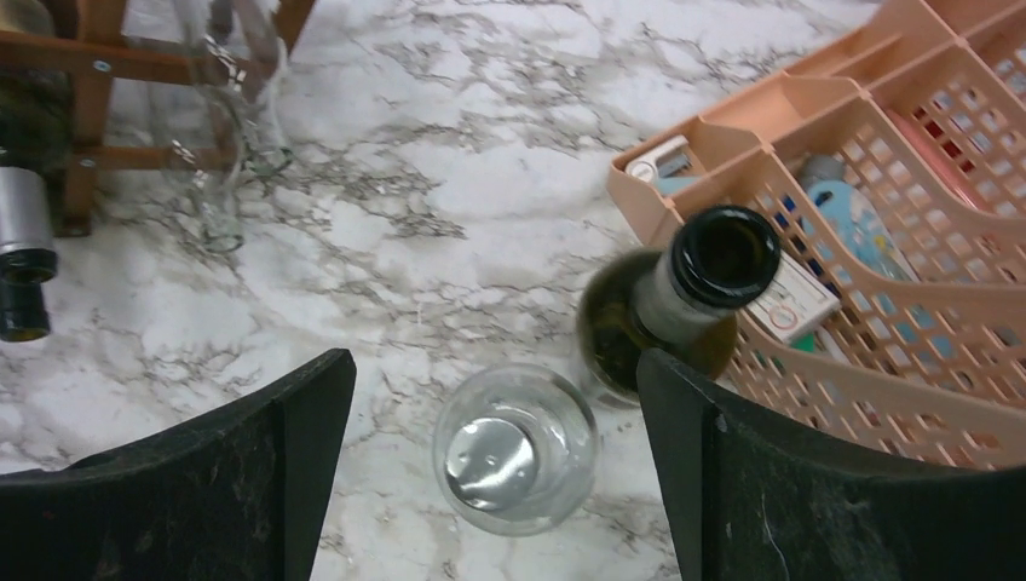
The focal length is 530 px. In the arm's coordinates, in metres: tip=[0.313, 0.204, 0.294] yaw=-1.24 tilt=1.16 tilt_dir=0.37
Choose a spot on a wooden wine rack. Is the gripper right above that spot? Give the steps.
Wooden wine rack: at (87, 53)
Spot straight below the gripper: (526, 399)
Offset right in the image ≈ -0.273 m
Offset up in the image ≈ 0.215 m
Image right, in the arm's axes = (cos(yaw), sin(yaw)) = (cos(-1.24), sin(-1.24)) = (0.325, -0.946)
Image up, in the arm's axes = (-sin(yaw), cos(yaw)) = (0.946, 0.325)
Move = offset right × image right + offset up × image up = -0.273 × (0.325, -0.946) + 0.215 × (0.946, 0.325) = (0.115, 0.328) m
New position = tip + move = (0.313, 0.204) + (0.115, 0.328) = (0.428, 0.532) m
Distance to move = √(0.115² + 0.328²) = 0.348 m
Lined up (within 0.02 m)? 0.348 ≥ 0.02, so no
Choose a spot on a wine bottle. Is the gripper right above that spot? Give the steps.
Wine bottle: at (661, 297)
Spot straight below the gripper: (526, 399)
Offset right in the image ≈ 0.050 m
Offset up in the image ≈ 0.022 m
Image right, in the arm's axes = (cos(yaw), sin(yaw)) = (cos(-1.24), sin(-1.24)) = (0.325, -0.946)
Image up, in the arm's axes = (-sin(yaw), cos(yaw)) = (0.946, 0.325)
Move = offset right × image right + offset up × image up = 0.050 × (0.325, -0.946) + 0.022 × (0.946, 0.325) = (0.037, -0.040) m
New position = tip + move = (0.313, 0.204) + (0.037, -0.040) = (0.350, 0.164) m
Distance to move = √(0.037² + (-0.040)²) = 0.054 m
Lined up (within 0.02 m)? 0.054 ≥ 0.02, so no
